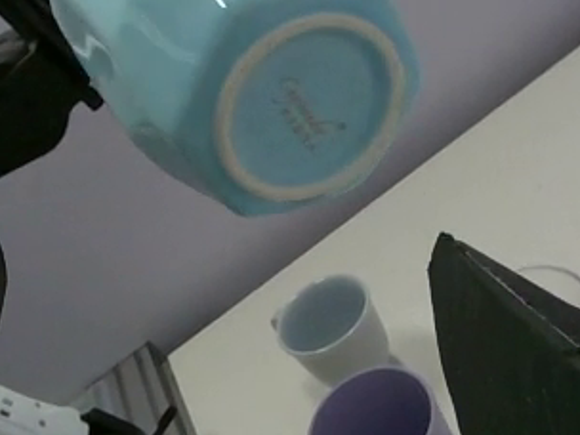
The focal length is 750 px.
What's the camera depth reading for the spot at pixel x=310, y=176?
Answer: 179mm
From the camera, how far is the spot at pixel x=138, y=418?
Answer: 799mm
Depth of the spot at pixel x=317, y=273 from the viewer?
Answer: 838mm
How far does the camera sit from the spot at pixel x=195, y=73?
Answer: 154mm
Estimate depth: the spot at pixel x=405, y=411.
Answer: 515mm
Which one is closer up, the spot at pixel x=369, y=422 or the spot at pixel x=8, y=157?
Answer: The spot at pixel x=8, y=157
